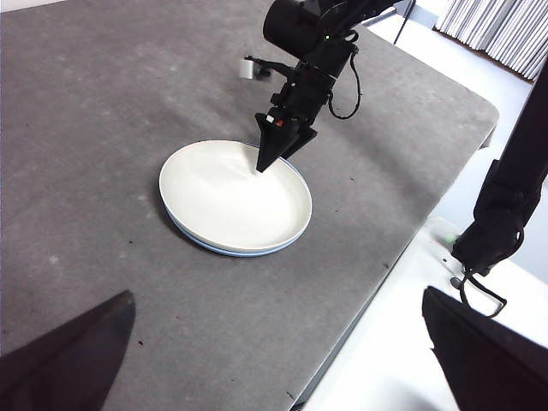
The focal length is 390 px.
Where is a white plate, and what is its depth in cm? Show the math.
Pixel: (238, 209)
Endpoints: (164, 164), (304, 229)
Size in pixels = sqrt((304 - 164)^2 + (229 - 164)^2) = 154 px
True size ≈ 20.2 cm
Distance = focal length * true size / size in pixels = 390 * 20.2 / 154 = 51.2 cm
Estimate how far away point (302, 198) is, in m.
0.549
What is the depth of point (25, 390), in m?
0.077
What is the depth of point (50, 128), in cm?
54.3
